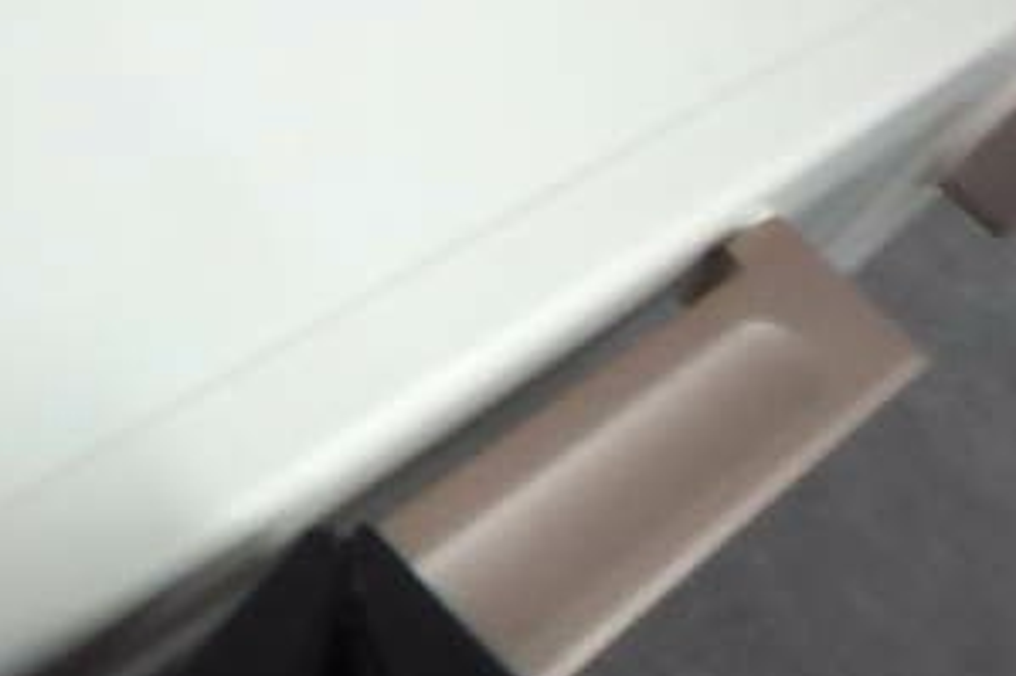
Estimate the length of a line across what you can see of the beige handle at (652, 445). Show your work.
Real size ≈ 2.2 cm
Opposite edges: (590, 372), (729, 535)
Size in pixels = √((729 − 590)² + (535 − 372)²) = 214 px
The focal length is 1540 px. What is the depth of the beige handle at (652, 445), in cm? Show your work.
Depth = focal length × real size ÷ size in pixels = 1540 × 2.2 ÷ 214 = 15.8 cm
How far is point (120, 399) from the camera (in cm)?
13.6
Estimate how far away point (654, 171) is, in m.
0.168
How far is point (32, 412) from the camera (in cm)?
13.3
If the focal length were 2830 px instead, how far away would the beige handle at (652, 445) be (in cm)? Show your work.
Depth = focal length × real size ÷ size in pixels = 2830 × 2.2 ÷ 214 = 29.1 cm
